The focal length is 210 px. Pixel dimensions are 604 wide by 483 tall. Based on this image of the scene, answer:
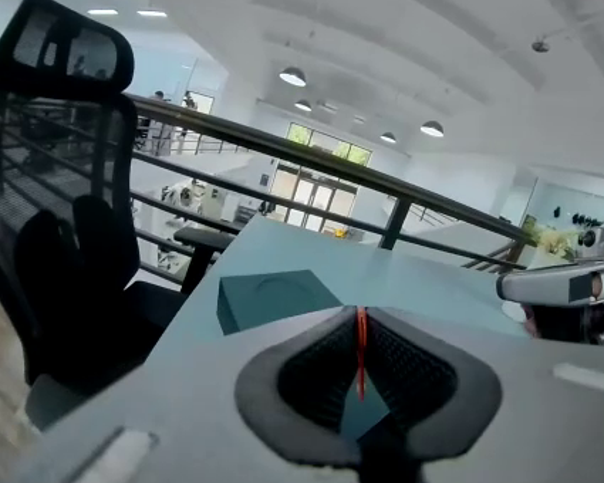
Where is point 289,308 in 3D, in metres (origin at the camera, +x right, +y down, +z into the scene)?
(-0.018, 0.087, 0.282)

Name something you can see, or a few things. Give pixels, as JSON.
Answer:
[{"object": "thin red strip", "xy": [361, 343]}]

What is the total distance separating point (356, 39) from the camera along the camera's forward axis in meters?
3.061

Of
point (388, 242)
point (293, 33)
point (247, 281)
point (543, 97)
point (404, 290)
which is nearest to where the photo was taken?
point (247, 281)

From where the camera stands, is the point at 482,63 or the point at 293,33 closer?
the point at 482,63

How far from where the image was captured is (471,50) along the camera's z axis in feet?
6.385

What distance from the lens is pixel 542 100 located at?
1.825 metres

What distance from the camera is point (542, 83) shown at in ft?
5.008

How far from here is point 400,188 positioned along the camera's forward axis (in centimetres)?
77.5

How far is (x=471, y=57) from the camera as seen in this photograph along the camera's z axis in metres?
2.090

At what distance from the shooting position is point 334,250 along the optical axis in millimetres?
662

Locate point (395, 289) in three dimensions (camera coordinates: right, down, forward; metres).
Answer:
(0.240, 0.132, 0.529)

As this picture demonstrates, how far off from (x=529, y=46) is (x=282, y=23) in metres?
4.763

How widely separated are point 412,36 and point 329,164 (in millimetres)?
3995

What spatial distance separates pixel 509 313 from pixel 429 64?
4.754 meters

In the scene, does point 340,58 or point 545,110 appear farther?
point 340,58

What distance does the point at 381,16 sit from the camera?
2.228 metres

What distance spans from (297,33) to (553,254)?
5.665 meters
